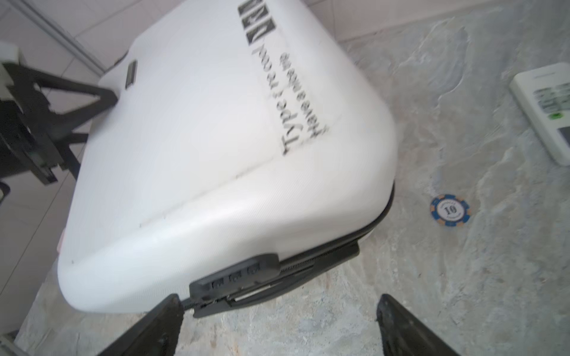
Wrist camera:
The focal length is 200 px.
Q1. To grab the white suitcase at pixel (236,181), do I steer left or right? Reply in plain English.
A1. Relative to the gripper, the white suitcase at pixel (236,181) is on the left.

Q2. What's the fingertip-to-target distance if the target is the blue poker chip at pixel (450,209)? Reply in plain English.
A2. The blue poker chip at pixel (450,209) lies roughly 28.6 cm from the fingertips.

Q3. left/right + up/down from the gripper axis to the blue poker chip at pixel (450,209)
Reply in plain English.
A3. Aligning the claw with the blue poker chip at pixel (450,209) in the end effector's frame takes 23.3 cm to the right and 4.9 cm down.

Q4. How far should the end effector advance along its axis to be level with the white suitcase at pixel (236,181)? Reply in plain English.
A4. The remaining forward travel before the fingers are even with the white suitcase at pixel (236,181) is 5.5 cm.

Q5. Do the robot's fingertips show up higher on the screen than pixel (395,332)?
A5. Yes.

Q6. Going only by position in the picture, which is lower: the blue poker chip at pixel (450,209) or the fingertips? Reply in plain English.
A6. The fingertips are lower in the picture.

